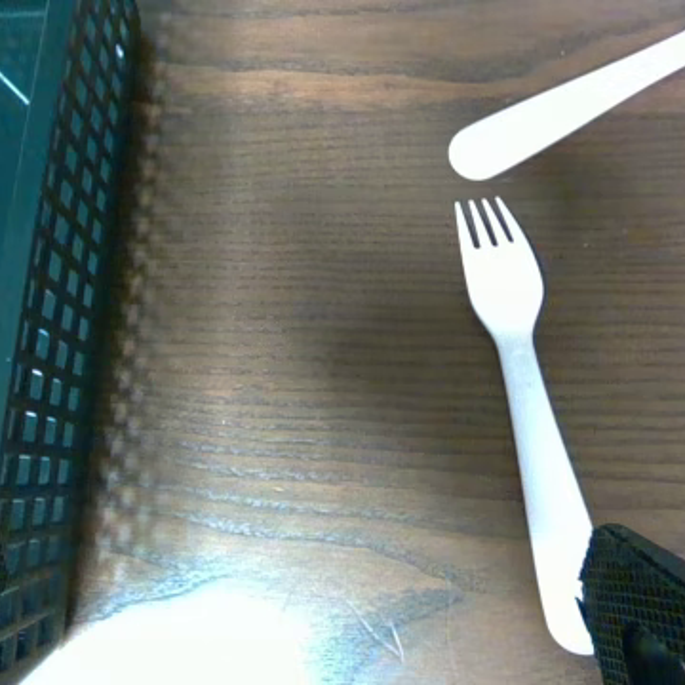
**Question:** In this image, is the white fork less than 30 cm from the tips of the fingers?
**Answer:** Yes.

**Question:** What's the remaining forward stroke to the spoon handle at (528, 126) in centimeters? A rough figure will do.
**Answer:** Approx. 18 cm.

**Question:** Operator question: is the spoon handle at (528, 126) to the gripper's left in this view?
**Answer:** No.

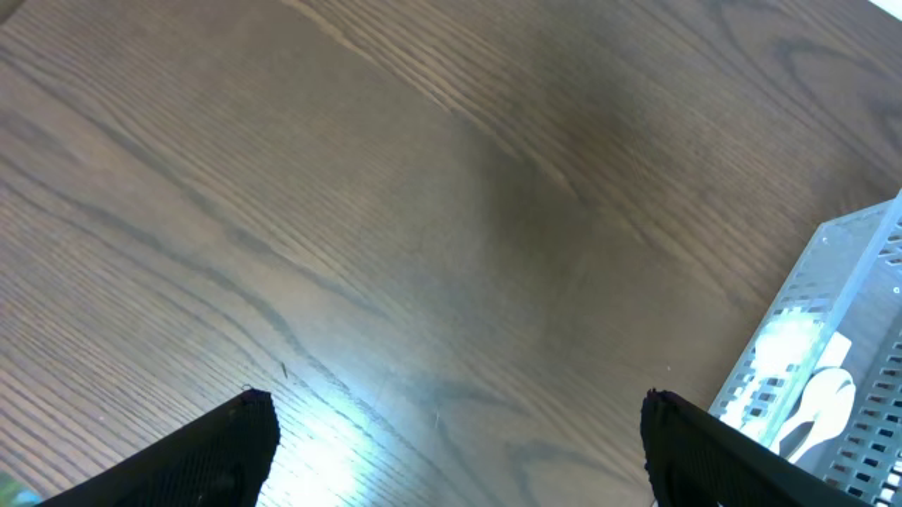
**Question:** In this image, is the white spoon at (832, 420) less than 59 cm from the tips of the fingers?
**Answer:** Yes.

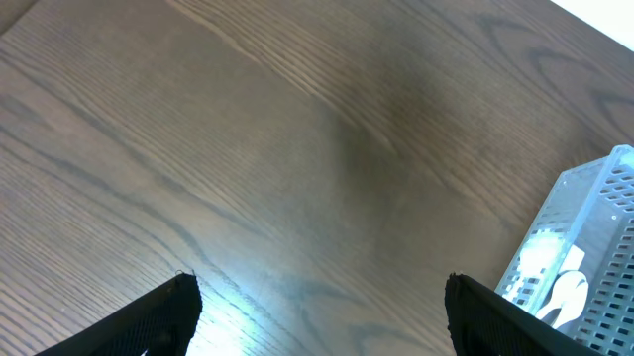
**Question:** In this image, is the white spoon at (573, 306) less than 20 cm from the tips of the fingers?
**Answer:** No.

